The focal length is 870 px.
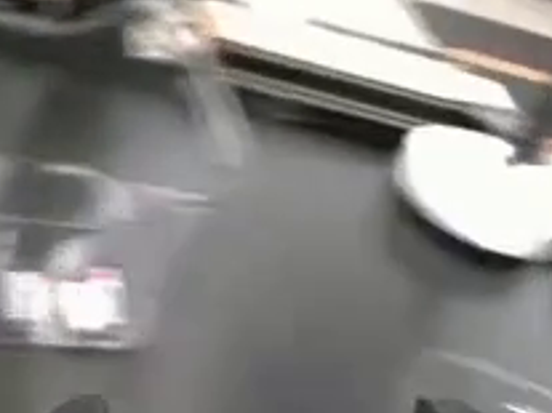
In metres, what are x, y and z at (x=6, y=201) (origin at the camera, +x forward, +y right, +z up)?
(0.479, -0.153, 0.003)

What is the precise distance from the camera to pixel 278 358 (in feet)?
1.573

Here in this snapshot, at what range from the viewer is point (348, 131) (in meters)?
0.746

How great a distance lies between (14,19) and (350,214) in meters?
0.285

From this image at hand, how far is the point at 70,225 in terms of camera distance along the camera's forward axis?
486 mm

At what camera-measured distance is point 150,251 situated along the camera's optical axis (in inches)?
19.99

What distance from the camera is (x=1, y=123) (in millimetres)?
544

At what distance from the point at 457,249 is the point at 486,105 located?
0.219 metres

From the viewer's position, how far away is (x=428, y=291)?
1.960ft

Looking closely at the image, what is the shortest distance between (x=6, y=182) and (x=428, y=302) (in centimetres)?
28.3

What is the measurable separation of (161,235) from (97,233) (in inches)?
1.80

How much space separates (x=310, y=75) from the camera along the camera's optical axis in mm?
755

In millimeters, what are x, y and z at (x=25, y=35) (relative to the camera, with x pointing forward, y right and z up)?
(632, -185, 125)

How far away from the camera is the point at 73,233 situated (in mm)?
483

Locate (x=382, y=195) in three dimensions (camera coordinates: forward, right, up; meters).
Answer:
(0.684, 0.079, 0.007)

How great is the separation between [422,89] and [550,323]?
263mm

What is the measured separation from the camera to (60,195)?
0.505m
